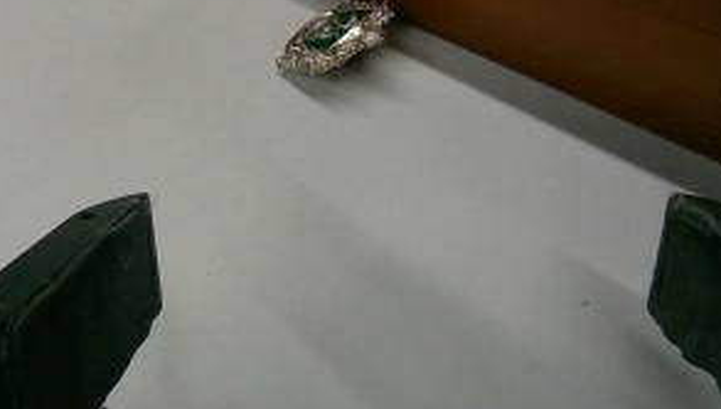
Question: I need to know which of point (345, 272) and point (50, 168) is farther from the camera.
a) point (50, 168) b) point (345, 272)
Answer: a)

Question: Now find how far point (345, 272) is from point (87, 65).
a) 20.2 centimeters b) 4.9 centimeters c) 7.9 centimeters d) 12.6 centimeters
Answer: d)

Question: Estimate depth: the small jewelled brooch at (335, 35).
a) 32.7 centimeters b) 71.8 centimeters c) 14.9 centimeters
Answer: c)

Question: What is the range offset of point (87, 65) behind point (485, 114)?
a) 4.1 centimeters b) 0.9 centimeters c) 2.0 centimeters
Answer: a)

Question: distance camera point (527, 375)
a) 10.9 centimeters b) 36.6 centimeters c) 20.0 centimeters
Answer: a)

